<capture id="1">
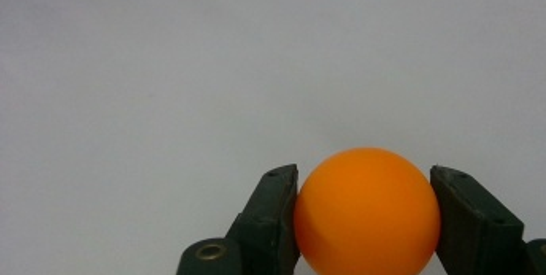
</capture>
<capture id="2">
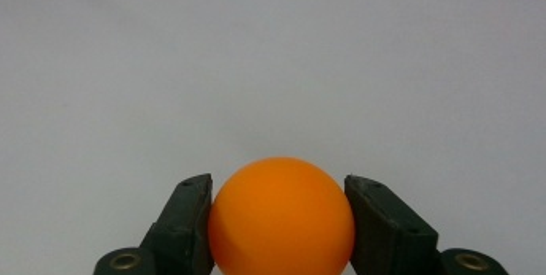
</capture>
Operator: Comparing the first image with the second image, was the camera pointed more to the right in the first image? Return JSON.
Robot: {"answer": "no"}
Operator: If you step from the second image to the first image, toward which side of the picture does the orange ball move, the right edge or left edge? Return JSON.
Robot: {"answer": "right edge"}
